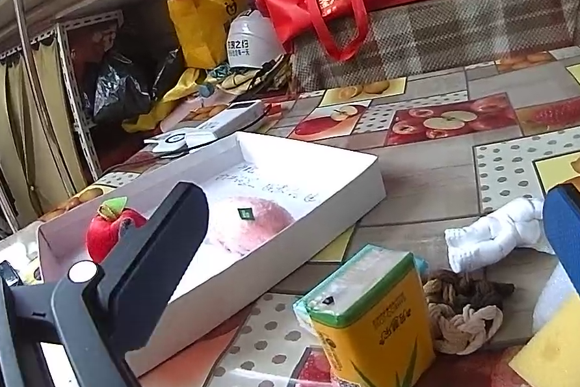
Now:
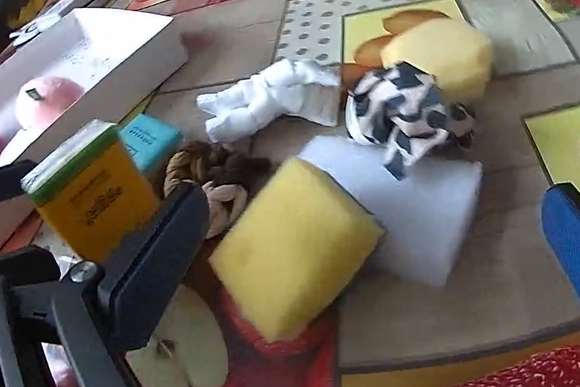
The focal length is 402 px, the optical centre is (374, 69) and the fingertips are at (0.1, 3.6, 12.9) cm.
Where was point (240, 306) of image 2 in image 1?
out of view
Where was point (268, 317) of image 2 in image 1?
out of view
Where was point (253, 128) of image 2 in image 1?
[498, 257]
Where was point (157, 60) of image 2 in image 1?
[362, 195]
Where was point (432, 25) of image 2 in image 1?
out of view
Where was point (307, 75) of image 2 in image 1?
[541, 211]
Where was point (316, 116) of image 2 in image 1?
[547, 246]
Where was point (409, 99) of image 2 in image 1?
out of view
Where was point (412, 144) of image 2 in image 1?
out of view
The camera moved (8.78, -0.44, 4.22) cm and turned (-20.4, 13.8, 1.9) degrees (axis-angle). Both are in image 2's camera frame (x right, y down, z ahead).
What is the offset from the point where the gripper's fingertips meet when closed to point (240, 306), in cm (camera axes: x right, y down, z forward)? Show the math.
Match in image 1: out of view, so can't triangulate
Depth by eye: about 12.1 cm
Right of the camera: about -4.8 cm
Down from the camera: about 8.5 cm
From the fingertips = (right, down, depth) - fingertips = (-4.8, 8.5, 12.1) - (0.1, 3.6, 12.9) = (-4.9, 4.9, -0.8) cm
Would the fingertips close on that exact spot? no
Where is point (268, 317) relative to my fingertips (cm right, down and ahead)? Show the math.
Match in image 1: out of view, so can't triangulate
Depth by eye: about 11.5 cm
Right of the camera: about -3.6 cm
Down from the camera: about 8.5 cm
From the fingertips = (right, down, depth) - fingertips = (-3.6, 8.5, 11.5) - (0.1, 3.6, 12.9) = (-3.7, 4.9, -1.4) cm
Would the fingertips close on that exact spot? no
